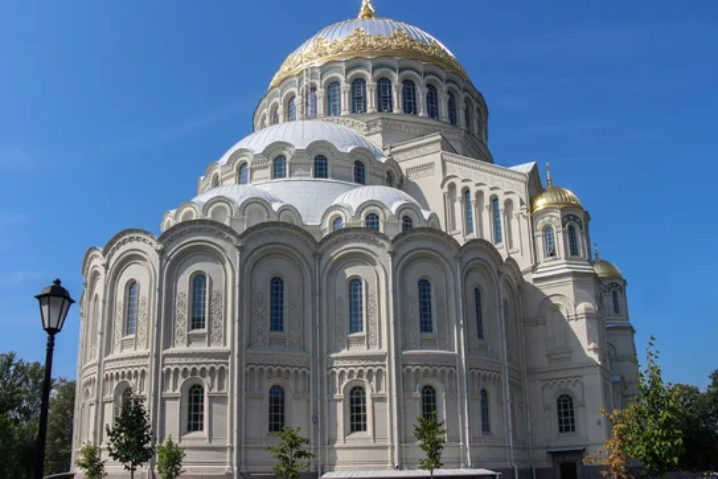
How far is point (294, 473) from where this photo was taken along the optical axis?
30826 millimetres

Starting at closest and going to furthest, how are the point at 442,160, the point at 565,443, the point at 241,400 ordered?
the point at 241,400 → the point at 565,443 → the point at 442,160

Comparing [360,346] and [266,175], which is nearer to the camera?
[360,346]

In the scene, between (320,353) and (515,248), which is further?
(515,248)

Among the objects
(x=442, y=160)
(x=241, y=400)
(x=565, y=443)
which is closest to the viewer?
(x=241, y=400)

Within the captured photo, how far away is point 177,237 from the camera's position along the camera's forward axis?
35.9 m

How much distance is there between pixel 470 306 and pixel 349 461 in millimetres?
9378

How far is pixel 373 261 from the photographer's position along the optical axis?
37.0m

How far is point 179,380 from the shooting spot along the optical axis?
112 feet

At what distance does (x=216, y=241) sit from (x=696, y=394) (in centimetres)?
5169

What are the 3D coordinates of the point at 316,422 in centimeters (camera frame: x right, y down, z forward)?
(-187, 810, 3497)

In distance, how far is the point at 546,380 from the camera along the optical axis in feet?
135

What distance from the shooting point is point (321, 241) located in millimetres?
37199

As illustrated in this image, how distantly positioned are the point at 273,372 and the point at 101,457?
27.8 ft

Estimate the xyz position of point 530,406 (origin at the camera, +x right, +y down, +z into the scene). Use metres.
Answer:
(8.98, 8.74, 41.47)

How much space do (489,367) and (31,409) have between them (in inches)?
1846

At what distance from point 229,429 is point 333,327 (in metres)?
6.58

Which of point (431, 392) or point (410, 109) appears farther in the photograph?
point (410, 109)

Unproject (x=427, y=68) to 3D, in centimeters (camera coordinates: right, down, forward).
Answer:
(481, -1199, 5531)

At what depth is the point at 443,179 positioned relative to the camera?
47.0 meters

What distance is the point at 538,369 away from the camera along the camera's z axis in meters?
41.7

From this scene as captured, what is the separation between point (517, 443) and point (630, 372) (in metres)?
18.3

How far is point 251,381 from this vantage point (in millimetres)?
34448
